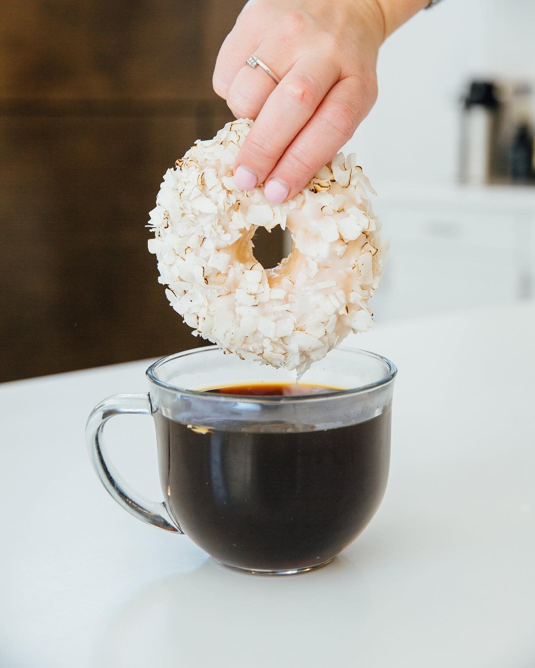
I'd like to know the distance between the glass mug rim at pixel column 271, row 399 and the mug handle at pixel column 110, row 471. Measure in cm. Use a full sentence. The Euclidean distance from the glass mug rim at pixel column 271, row 399 to the mug handle at pixel column 110, row 471 measures 8.8 cm.
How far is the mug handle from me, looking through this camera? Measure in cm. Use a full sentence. The camera is separated from the mug handle by 52.6 cm.
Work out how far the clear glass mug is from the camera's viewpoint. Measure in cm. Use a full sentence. The estimated depth of the clear glass mug from the camera is 49.4 cm.
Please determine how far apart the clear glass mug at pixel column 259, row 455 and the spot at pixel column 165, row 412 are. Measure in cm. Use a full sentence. A straight line from the clear glass mug at pixel column 259, row 455 to the spot at pixel column 165, row 412 would be 4.8 cm long.
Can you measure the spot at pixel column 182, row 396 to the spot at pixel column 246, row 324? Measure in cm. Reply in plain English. Straight-line distance, the spot at pixel column 182, row 396 to the spot at pixel column 246, row 324: 4.5 cm.
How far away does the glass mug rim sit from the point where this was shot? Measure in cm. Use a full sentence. The range from the camera to the glass mug rim is 48.3 cm.
